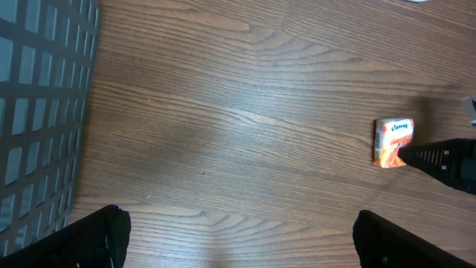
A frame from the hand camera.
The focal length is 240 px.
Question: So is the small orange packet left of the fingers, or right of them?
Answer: I'm going with right.

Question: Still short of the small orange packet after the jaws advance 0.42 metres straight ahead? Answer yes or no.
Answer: no

